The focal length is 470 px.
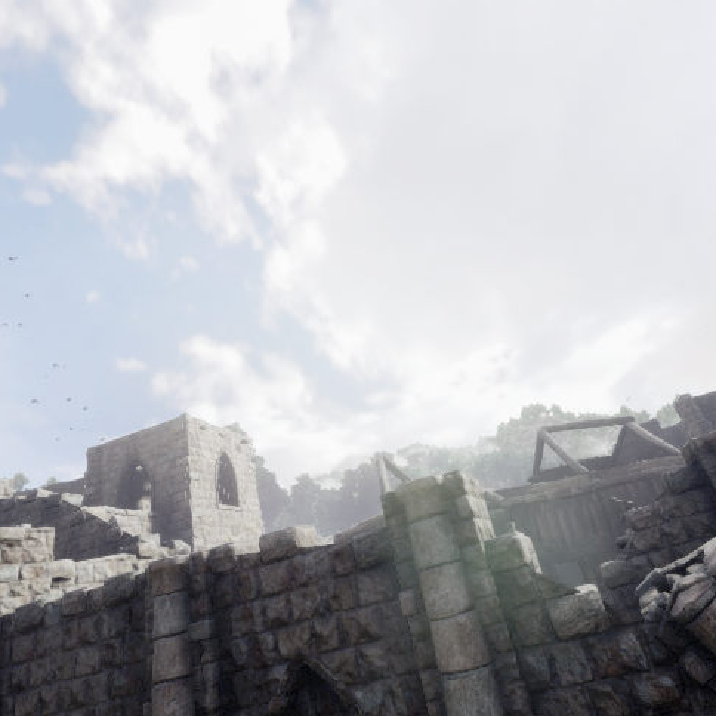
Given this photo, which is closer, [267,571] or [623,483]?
[267,571]

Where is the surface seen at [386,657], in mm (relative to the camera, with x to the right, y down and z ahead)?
(431, 4272, 6622)

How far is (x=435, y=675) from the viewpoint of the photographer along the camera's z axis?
19.9ft

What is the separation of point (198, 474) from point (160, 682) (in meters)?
16.8

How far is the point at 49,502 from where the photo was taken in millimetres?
17578

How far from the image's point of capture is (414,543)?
6.53 meters

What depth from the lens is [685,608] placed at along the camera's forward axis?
16.7 ft

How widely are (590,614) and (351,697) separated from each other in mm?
3507

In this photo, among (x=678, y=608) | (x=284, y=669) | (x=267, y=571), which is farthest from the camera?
(x=267, y=571)

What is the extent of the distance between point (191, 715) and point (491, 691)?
464cm

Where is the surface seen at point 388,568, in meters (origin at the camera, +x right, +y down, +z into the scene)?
(0.48, 3.19, 7.02)

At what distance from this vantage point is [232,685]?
294 inches

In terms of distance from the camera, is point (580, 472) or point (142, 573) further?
point (580, 472)

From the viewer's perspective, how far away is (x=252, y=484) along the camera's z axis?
2775 centimetres

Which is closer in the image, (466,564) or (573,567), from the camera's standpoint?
(466,564)

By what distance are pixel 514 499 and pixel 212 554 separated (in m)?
15.4

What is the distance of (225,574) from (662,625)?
21.3ft

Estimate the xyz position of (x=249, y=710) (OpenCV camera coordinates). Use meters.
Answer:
(-1.61, 5.38, 7.22)

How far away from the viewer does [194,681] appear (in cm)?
749

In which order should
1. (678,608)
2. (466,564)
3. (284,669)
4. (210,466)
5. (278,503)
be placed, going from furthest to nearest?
(278,503), (210,466), (284,669), (466,564), (678,608)

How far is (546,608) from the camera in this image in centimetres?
597

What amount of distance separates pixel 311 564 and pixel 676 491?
7.96 metres

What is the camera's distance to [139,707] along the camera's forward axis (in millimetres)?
8020
